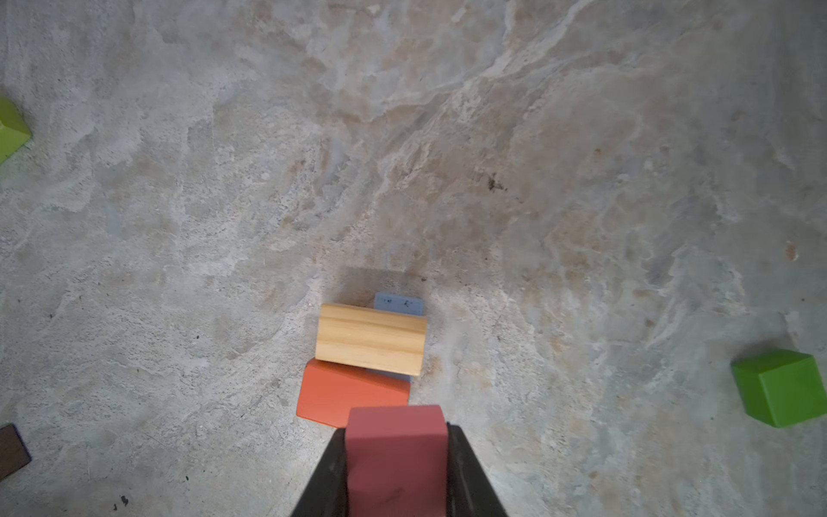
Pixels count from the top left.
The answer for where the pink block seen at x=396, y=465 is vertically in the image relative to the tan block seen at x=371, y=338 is down.
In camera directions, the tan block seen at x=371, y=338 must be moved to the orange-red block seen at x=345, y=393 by 14 millimetres left, 28 millimetres down and 1 millimetre forward.
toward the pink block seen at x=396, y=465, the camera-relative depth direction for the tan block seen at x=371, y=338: closer
